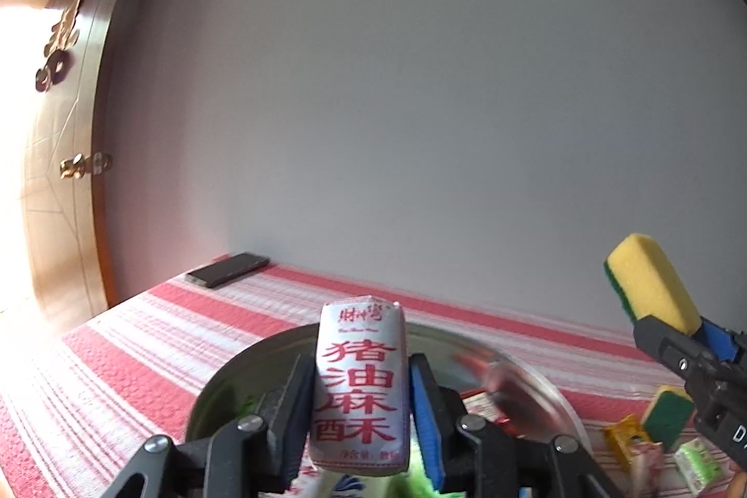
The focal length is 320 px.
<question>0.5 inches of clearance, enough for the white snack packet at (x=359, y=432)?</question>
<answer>no</answer>
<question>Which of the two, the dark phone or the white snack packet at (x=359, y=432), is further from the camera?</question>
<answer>The farther one is the dark phone.</answer>
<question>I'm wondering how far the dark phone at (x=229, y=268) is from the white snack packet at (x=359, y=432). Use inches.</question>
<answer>About 19.6 inches.</answer>
